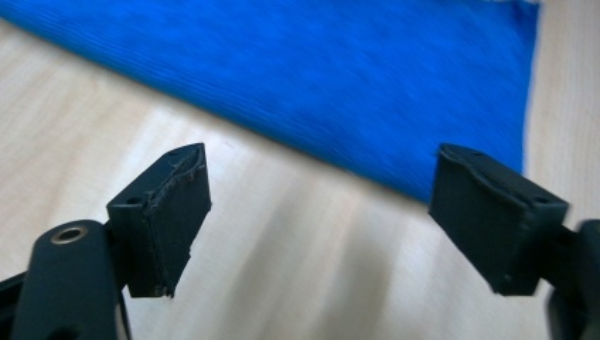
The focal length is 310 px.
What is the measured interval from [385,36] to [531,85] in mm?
87

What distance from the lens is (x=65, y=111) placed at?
0.153 m

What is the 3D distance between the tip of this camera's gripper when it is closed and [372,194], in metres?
0.035

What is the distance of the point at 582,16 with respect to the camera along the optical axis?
0.665 ft

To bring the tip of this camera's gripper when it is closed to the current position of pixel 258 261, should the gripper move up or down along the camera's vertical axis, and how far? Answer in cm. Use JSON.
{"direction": "down", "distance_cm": 3.0}

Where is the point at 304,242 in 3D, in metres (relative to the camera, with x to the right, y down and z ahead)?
(0.003, 0.030, 0.127)

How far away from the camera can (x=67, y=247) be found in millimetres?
62

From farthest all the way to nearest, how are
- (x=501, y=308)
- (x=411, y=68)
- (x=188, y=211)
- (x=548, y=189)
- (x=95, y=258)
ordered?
(x=411, y=68), (x=548, y=189), (x=501, y=308), (x=188, y=211), (x=95, y=258)

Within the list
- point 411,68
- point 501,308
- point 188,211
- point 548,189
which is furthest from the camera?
point 411,68

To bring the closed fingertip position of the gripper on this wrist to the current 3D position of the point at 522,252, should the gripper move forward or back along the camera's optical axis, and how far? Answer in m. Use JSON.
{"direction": "back", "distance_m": 0.041}

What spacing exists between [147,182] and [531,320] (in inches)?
5.66

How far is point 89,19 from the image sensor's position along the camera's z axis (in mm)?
183

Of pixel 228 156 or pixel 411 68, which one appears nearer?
pixel 228 156

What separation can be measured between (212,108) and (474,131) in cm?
13.4

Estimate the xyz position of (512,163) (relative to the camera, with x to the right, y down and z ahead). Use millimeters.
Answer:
(104, -3, 148)

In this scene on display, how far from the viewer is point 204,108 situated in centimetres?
15.7

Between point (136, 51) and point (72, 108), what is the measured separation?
46mm

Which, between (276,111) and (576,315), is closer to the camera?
(576,315)

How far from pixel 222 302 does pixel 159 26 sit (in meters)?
0.162

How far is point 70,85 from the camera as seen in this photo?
0.161 meters

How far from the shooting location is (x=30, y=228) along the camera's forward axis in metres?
0.125

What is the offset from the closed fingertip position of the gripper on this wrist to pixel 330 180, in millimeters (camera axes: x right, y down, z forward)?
(4, -2, 28)

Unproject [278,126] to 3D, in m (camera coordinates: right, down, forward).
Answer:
(-0.010, -0.021, 0.152)

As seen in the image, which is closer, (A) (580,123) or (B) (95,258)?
(B) (95,258)

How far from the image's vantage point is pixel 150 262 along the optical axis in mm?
72

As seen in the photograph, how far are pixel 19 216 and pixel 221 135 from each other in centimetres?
9.0

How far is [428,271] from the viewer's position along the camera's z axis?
0.405 feet
